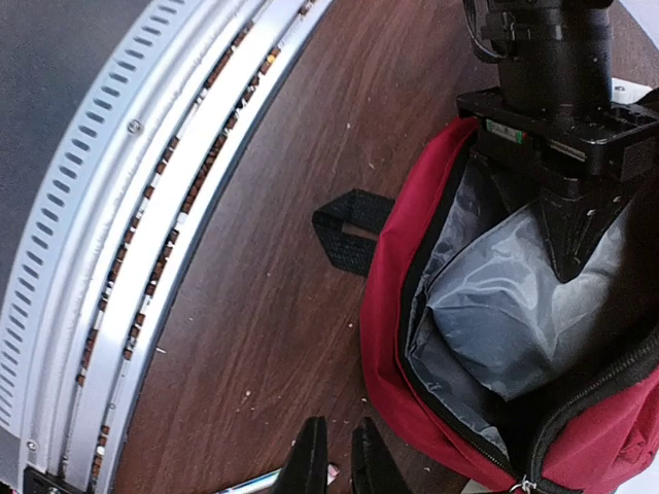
For a student exercise: find the displacement, in the gripper frame, from the fingertips to the metal rail @ (154, 185).
12.5 cm left / 3.7 cm up / 15.1 cm forward.

Do we move right or left to line up with the grey soft pouch @ (515, 319)?
Right.

How far does the TCP still need to travel forward to reach the level of the grey soft pouch @ (515, 319)?
~7.9 cm.

